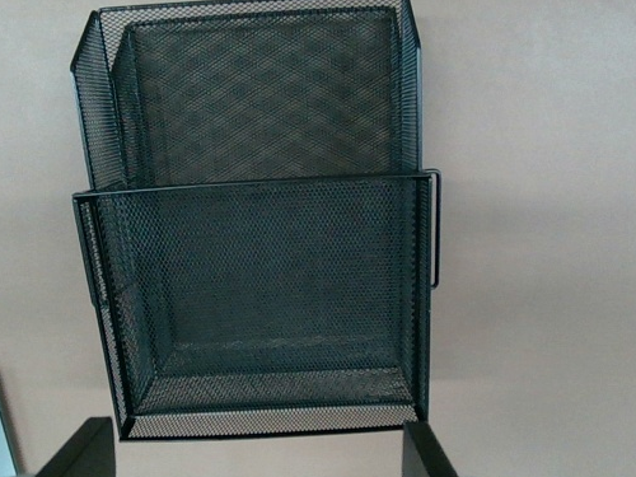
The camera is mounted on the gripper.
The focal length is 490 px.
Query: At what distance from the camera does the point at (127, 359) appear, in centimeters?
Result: It's about 39.8 centimeters away.
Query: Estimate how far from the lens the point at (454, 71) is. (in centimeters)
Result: It's roughly 46.7 centimeters from the lens.
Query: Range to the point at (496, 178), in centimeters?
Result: Estimated at 49.1 centimeters.
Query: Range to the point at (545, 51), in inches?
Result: Depth: 18.3 inches.
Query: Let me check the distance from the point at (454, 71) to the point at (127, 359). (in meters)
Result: It's about 0.388 meters.
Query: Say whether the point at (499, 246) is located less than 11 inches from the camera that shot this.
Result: no
